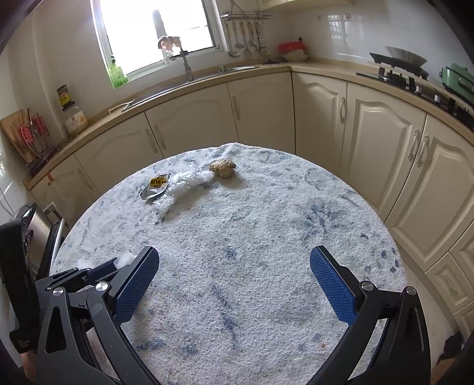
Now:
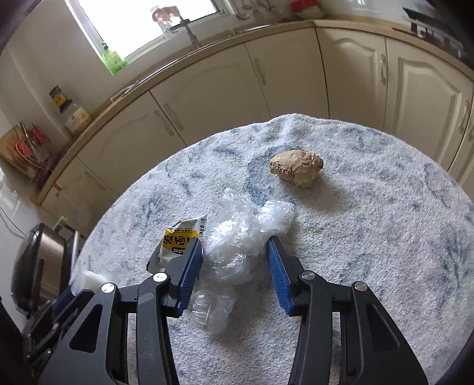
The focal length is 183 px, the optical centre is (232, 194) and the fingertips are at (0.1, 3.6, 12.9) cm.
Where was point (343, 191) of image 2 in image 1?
[244, 180]
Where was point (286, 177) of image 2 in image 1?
[215, 171]
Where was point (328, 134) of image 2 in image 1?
[249, 154]
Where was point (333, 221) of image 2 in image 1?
[235, 192]
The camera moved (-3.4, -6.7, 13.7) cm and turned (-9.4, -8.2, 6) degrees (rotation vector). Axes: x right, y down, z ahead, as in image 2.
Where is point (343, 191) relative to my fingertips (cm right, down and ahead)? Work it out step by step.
Match in image 1: (244, 180)
Lens distortion: too large to triangulate
Estimated depth ≈ 12.5 cm
Right of the camera ≈ 8.7 cm
Down from the camera ≈ -0.3 cm
Offset = (right, down, depth) - fingertips = (8.7, -0.3, 12.5) - (0.1, 3.6, 12.9) = (8.6, -3.9, -0.4) cm
Would closing now pinch that exact spot? no
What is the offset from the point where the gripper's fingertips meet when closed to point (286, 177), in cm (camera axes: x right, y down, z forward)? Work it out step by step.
Match in image 1: (215, 171)
Lens distortion: small
Corrected for the turn = (215, 171) rotated by (9.4, 8.2, -6) degrees = (237, 140)
Shift in x = 237 - 286 = -49 px
Pixels from centre = 237 - 232 = 5 px
Depth = (focal length * move right - pixels from centre * move ahead) / shift = (183 * (-3.4) - 5 * 13.7) / (-49) = (-622.2 - 68.5) / (-49) = -690.7 / (-49) = 14.1 cm
Right of the camera ≈ 4.3 cm
Down from the camera ≈ -1.4 cm
Offset = (right, down, depth) - fingertips = (4.3, -1.4, 14.1) - (0.1, 3.6, 12.9) = (4.2, -5.0, 1.2) cm
Would closing now pinch that exact spot? no
